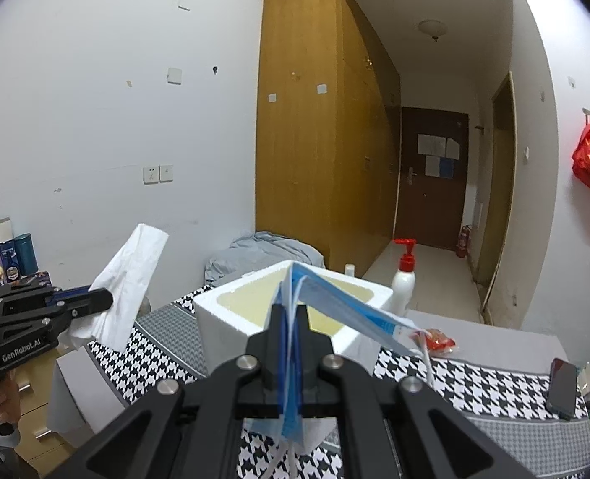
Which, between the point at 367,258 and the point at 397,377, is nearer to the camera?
the point at 397,377

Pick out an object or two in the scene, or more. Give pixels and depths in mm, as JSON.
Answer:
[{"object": "pleated blue face mask", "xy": [342, 308], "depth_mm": 148}]

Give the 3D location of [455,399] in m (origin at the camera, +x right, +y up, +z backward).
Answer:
(0.250, -0.244, -0.282)

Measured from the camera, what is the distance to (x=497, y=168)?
1.966m

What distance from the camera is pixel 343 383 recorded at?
6.8 cm

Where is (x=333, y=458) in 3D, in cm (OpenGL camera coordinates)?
(4.8, -25.8, -21.9)

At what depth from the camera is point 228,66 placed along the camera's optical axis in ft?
4.319

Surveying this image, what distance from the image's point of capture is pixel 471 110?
2.725 m

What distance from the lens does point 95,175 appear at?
0.832m

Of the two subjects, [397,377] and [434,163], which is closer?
[397,377]

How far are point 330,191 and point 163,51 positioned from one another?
49.38 inches

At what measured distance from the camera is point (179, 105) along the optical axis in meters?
1.123

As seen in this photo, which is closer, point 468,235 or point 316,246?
point 316,246

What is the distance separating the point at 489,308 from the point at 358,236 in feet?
4.346

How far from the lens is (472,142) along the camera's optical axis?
285.5 centimetres

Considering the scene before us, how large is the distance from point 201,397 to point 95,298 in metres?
0.158

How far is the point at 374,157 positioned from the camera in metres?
2.220

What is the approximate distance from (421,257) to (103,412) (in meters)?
3.485
